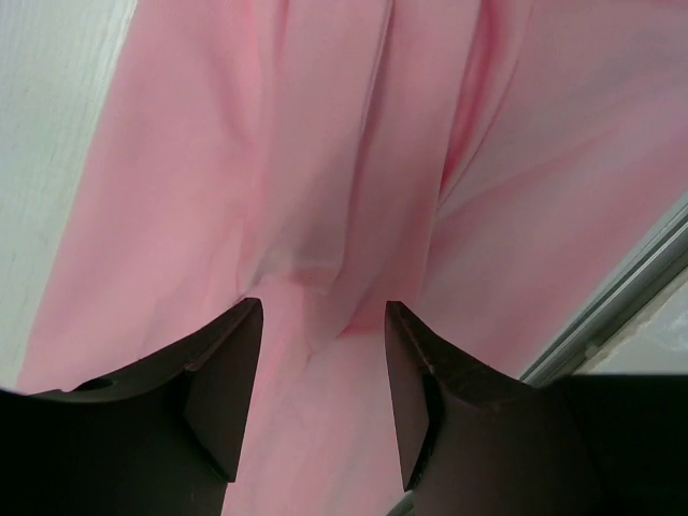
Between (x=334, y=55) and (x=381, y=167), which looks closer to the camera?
(x=334, y=55)

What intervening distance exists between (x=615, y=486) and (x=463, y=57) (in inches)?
5.70

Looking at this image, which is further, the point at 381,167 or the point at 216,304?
the point at 216,304

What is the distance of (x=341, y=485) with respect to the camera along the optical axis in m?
0.27

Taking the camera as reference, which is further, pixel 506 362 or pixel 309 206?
pixel 506 362

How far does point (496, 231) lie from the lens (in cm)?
19.6

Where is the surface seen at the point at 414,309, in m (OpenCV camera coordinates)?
(0.039, 0.023, 0.208)

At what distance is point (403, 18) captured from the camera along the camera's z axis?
14.1cm

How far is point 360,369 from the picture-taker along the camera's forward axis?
0.23m

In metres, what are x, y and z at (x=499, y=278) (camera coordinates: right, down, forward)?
(0.080, 0.008, 0.207)

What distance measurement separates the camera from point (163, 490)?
0.240 feet

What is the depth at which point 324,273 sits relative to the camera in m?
0.18

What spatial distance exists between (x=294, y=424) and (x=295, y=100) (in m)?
0.18

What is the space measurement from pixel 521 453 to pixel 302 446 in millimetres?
232

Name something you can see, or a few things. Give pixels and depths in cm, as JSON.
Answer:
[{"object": "metal rail", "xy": [624, 280], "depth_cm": 20.8}]

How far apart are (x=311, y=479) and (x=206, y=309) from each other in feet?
0.45

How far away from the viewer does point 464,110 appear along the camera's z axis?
0.503ft

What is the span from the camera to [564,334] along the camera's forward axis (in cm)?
22.2
